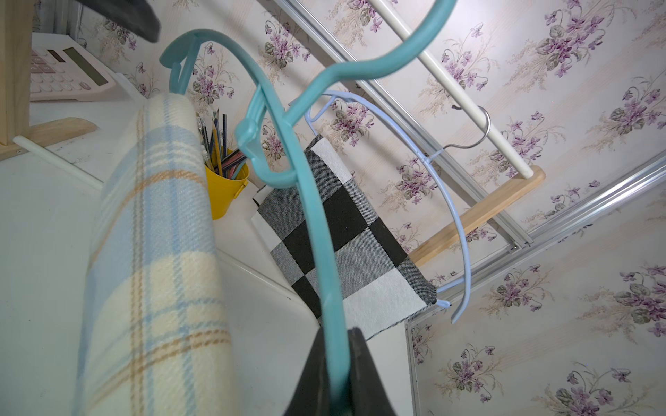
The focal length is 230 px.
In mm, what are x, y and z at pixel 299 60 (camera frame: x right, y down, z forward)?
(-83, -318, 543)

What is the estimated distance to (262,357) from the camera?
391 mm

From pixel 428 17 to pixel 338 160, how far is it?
0.289 m

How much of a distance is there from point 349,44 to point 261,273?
501 mm

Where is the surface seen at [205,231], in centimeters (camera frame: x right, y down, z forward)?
(-7.7, 1.3, 13.8)

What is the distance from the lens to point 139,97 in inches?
22.54

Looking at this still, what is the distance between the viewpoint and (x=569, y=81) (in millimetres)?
482

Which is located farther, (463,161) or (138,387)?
(463,161)

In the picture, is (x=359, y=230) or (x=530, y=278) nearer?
(x=359, y=230)

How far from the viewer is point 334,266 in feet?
0.262

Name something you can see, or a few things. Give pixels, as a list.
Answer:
- teal plastic hanger (313, 223)

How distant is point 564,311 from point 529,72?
484 millimetres

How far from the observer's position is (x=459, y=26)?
0.472 m

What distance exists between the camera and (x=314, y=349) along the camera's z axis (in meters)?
0.080

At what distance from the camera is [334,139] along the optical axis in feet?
2.004

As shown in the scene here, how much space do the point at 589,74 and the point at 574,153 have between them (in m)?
0.156

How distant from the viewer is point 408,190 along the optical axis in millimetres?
644

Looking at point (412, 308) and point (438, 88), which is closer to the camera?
point (412, 308)
